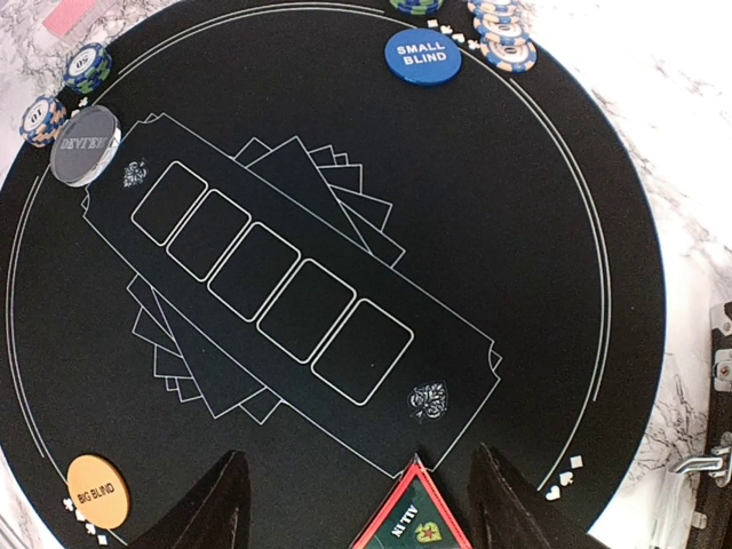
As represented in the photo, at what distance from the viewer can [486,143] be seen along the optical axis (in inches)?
8.41

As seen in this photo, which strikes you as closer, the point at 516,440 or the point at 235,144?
the point at 516,440

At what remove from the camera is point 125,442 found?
0.188m

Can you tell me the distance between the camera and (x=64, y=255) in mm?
211

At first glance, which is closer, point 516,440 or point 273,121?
point 516,440

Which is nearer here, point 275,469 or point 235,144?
point 275,469

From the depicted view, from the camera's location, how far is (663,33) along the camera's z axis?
0.777 ft

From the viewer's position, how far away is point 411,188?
209mm

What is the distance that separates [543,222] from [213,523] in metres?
0.208

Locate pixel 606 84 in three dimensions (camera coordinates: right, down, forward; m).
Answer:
(0.181, -0.136, 0.224)

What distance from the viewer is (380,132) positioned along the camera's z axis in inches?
8.53

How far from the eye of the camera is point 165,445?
187mm

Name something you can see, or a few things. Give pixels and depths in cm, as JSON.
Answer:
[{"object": "orange big-blind disc", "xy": [97, 490], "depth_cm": 17.8}, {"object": "silver dealer disc", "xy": [86, 143], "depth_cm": 21.8}, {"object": "blue small-blind disc", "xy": [422, 57], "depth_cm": 22.3}, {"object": "round black mat", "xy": [549, 229], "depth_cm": 20.3}, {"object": "red-edged black triangle", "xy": [412, 520], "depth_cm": 17.2}]

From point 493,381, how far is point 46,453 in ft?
0.929

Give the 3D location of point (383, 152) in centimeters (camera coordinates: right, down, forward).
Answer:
(1.5, -6.7, 21.4)

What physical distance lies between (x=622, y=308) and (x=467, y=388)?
10.5 centimetres

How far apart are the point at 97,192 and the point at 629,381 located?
349 millimetres

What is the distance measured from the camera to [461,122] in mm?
217
